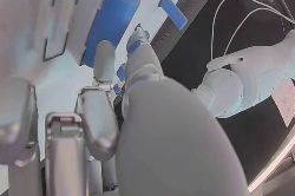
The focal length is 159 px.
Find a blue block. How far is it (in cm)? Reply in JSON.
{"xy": [110, 19], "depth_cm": 10.9}
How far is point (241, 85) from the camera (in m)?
0.28
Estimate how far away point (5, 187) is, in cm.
22.9
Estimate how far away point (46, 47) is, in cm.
9.6
